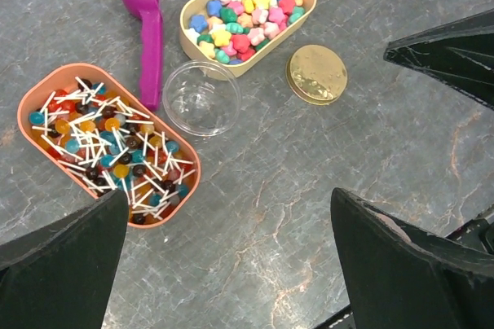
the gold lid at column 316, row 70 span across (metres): 0.082
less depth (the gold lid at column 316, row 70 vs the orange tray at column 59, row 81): orange tray
